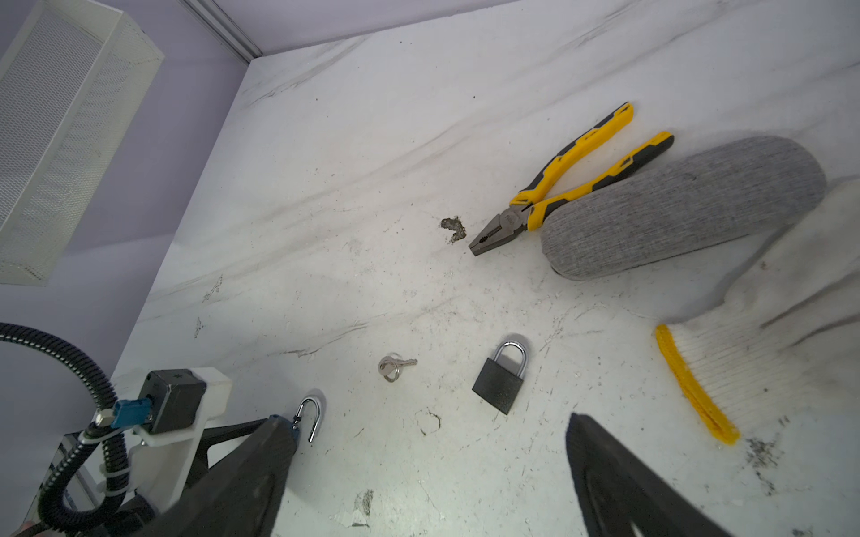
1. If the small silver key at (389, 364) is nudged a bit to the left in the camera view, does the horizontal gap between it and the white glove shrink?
no
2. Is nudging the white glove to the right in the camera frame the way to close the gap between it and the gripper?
no
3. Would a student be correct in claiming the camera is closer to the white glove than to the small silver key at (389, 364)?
yes
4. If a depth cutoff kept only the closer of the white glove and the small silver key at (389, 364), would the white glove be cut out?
no
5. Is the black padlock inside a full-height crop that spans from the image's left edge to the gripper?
no
